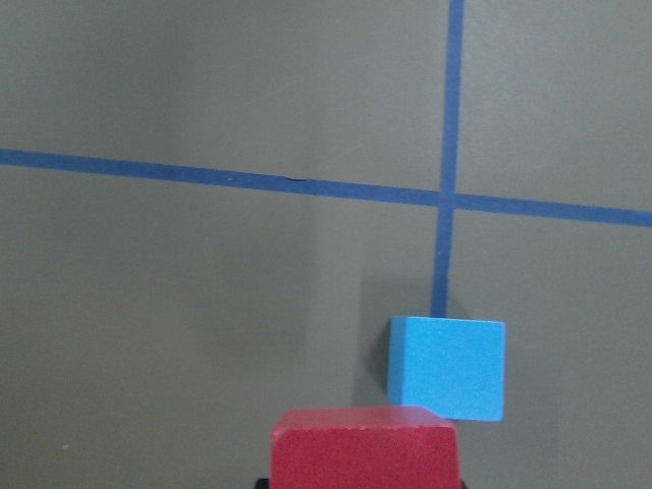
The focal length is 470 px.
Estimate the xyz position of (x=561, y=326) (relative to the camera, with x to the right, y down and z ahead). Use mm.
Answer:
(137, 47, 275)

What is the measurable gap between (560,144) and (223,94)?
209mm

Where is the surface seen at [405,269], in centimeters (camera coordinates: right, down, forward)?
(4.7, 1.3, 27.7)

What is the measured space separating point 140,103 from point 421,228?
18.6cm

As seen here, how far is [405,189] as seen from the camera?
0.930 ft

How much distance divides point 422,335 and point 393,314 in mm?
45

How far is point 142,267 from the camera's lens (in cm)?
27.3

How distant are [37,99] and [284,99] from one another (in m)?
0.150

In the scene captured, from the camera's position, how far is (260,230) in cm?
27.8

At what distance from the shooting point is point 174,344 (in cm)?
26.7

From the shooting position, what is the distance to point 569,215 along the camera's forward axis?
28.4 centimetres

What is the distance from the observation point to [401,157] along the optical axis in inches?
11.27

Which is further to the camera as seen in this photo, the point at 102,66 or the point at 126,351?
the point at 102,66

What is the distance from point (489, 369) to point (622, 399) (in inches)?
4.21

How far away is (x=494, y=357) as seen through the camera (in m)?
0.226

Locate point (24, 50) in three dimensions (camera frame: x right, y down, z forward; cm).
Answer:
(-18.6, -12.1, 29.0)

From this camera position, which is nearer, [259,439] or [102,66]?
[259,439]

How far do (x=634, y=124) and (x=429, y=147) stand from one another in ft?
0.427

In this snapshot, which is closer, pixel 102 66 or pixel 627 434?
pixel 627 434

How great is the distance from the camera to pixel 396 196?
0.283m

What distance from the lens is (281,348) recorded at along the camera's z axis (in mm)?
269
